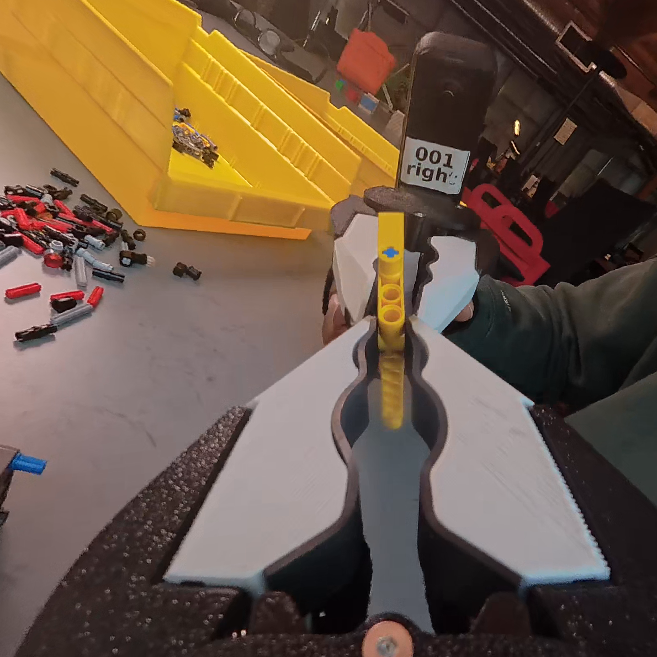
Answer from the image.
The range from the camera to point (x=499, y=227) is 115.6 cm.
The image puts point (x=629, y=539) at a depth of 5.9 cm.
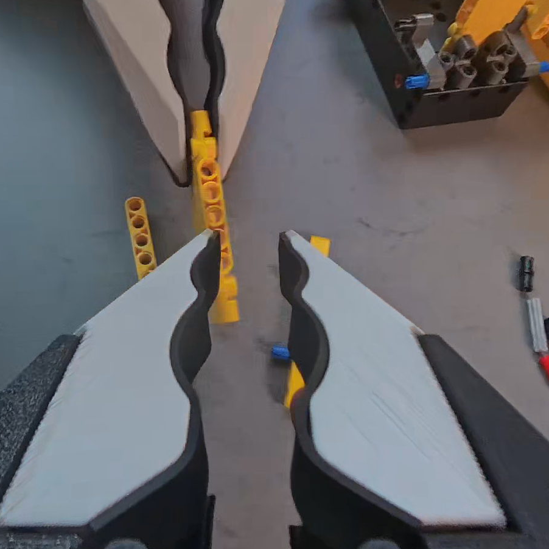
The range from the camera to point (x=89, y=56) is 22.9 cm.
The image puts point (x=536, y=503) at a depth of 6.6 cm.
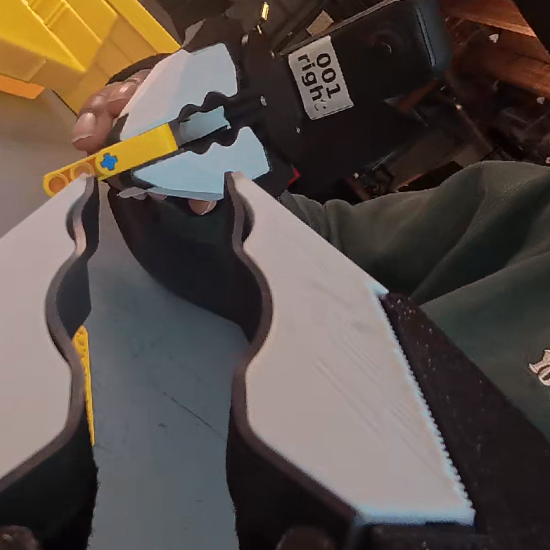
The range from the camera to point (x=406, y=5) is 26.9 cm.
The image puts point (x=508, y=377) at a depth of 33.6 cm.
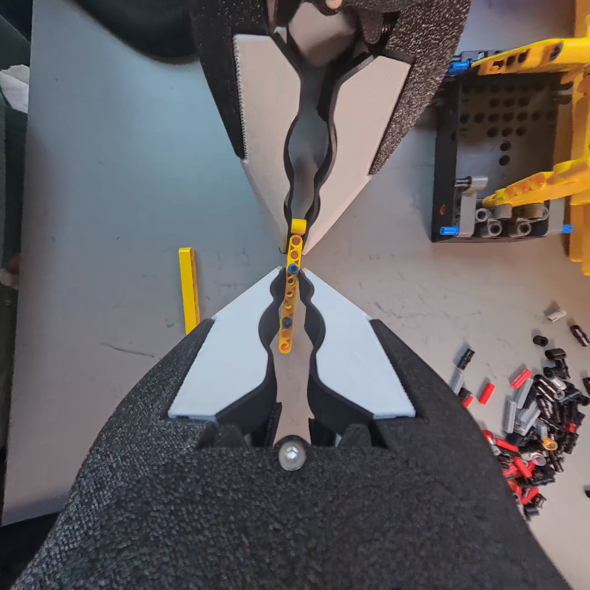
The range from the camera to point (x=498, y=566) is 3.8 cm.
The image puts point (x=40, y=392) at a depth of 19.0 cm.
